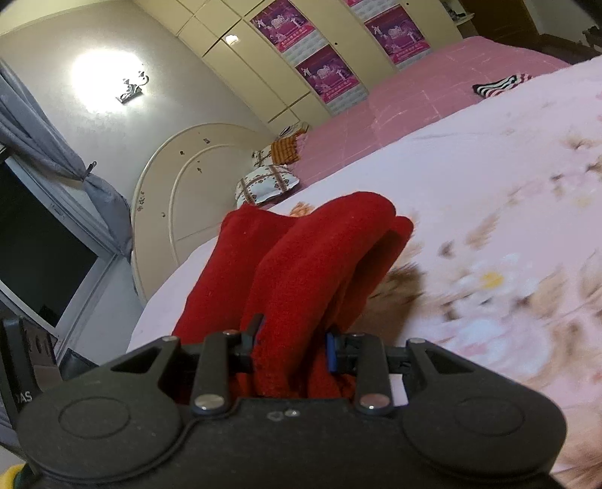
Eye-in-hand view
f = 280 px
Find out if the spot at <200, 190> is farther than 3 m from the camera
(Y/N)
N

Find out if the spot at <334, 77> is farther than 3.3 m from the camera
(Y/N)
N

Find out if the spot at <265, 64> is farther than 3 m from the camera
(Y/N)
N

